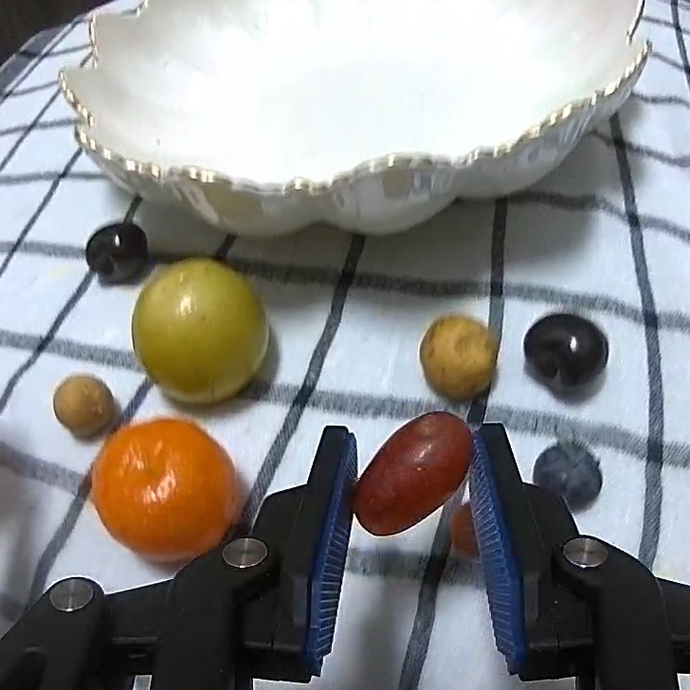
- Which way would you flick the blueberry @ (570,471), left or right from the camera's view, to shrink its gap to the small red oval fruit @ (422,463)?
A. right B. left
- B. left
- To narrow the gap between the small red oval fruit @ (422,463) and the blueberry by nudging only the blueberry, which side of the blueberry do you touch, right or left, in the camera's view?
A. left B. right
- B. right
